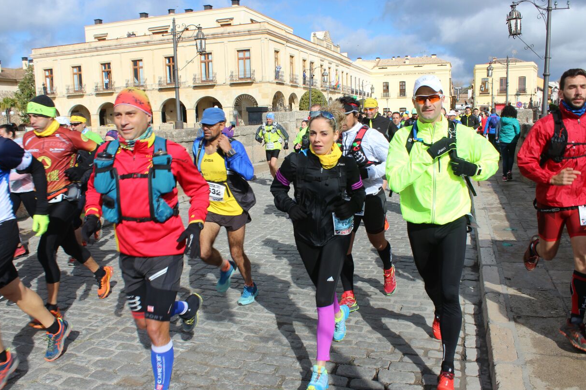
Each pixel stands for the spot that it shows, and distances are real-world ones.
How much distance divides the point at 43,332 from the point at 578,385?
14.0ft

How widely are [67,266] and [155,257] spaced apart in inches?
163

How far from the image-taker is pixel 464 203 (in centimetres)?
367

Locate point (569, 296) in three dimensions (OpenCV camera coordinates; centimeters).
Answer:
(258, 95, 491)

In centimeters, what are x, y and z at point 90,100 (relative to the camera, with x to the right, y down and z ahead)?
(-2027, -946, 5295)

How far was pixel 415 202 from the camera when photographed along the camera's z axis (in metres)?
3.71

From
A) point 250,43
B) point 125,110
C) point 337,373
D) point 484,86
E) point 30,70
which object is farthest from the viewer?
point 484,86

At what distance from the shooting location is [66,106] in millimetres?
53511

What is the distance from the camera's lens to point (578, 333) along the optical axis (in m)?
3.82

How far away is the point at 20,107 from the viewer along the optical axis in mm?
59373

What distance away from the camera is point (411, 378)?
12.2 feet

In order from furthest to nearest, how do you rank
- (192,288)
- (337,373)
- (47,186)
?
(192,288)
(47,186)
(337,373)

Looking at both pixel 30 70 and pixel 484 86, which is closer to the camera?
pixel 30 70

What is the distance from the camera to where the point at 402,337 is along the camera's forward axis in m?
4.43

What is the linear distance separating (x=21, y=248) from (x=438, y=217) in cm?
605

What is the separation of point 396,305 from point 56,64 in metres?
56.5

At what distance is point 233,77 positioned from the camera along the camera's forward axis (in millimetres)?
47342

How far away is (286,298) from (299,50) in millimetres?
49279

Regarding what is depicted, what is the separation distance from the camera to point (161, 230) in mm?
3294

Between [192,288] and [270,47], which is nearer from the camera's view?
[192,288]

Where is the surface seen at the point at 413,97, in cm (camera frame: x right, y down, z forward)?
(84, -68, 367)

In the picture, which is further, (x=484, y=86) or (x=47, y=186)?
(x=484, y=86)

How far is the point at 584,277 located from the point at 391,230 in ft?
15.6
